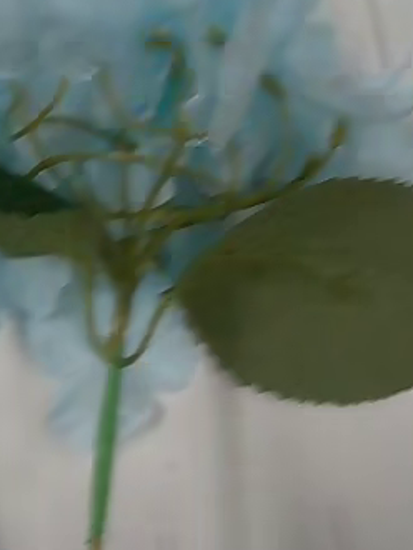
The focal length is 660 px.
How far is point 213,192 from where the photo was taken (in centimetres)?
22.5

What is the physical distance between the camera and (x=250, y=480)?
23.2 centimetres

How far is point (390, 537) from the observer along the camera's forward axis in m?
0.221

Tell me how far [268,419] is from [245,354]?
0.024 meters

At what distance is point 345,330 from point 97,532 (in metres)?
0.115

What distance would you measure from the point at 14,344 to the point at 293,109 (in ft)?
0.437

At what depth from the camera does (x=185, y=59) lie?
8.80 inches

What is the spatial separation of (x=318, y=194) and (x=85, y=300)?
0.090 m

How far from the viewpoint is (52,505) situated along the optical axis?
246 millimetres

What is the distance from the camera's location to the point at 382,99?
0.222m

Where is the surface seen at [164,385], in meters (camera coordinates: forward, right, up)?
(0.238, -0.015, -0.040)

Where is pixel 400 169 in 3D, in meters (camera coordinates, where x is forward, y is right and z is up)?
(0.219, 0.067, 0.037)

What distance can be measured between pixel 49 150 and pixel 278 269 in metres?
0.090

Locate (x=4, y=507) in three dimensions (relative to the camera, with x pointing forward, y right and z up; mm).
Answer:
(248, -73, -85)

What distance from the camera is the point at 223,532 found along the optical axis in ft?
0.765

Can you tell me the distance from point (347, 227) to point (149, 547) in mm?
134

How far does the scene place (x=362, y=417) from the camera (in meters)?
0.224

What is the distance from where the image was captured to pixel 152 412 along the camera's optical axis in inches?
9.42
